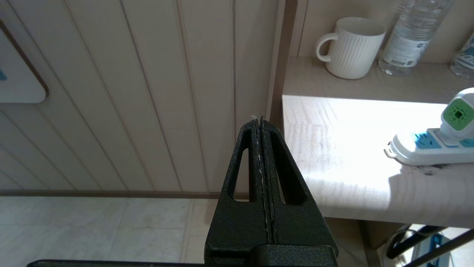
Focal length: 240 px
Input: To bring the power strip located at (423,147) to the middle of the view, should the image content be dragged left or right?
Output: left
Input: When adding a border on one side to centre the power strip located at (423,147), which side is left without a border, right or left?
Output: left
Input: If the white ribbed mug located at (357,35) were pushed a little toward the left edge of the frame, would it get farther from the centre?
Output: no
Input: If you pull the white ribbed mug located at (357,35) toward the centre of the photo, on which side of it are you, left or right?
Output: left
